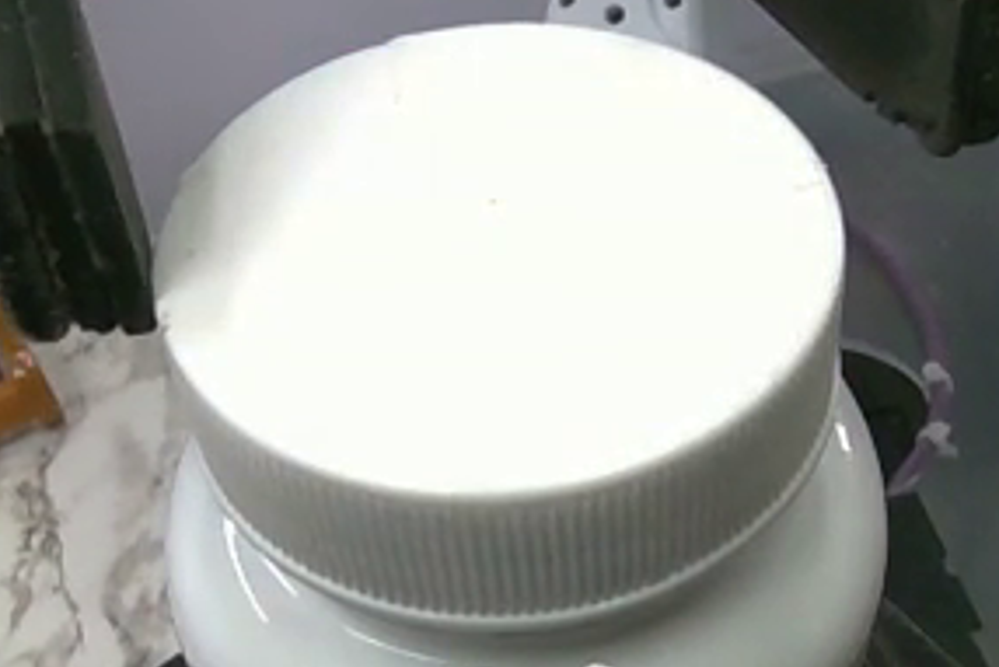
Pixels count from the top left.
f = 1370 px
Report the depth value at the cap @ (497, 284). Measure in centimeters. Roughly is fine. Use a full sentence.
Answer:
In camera coordinates, the cap @ (497, 284) has a depth of 7 cm.
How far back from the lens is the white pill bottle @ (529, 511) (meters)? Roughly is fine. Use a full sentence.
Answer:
The camera is separated from the white pill bottle @ (529, 511) by 0.07 m.
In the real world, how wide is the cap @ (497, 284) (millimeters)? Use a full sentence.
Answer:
The cap @ (497, 284) measures 36 mm across.
